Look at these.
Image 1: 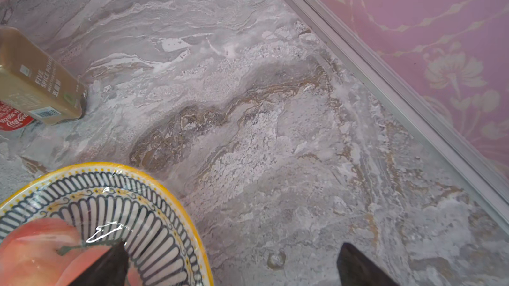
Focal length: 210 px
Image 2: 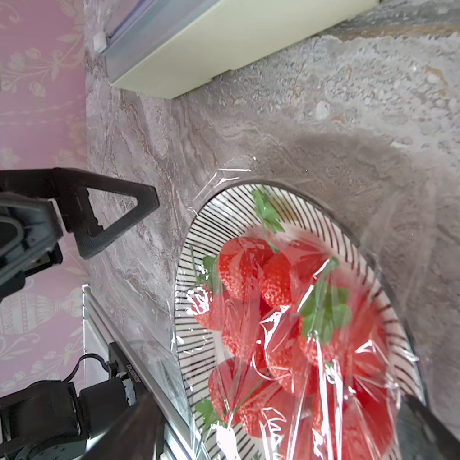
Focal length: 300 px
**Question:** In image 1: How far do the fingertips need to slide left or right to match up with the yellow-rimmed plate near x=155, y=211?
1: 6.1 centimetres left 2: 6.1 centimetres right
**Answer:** 1: 6.1 centimetres left

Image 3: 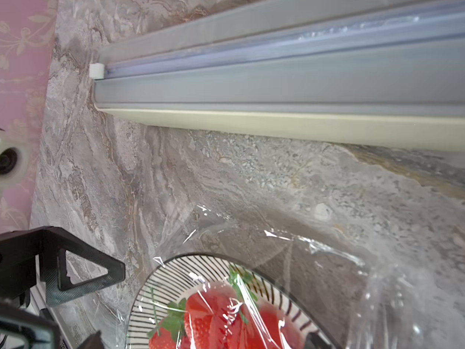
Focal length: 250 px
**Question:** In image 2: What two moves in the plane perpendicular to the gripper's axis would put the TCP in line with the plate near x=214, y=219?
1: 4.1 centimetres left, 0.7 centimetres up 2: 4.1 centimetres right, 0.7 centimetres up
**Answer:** 1: 4.1 centimetres left, 0.7 centimetres up

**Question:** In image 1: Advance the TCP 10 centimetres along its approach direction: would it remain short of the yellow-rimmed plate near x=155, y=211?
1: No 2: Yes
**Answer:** 1: No

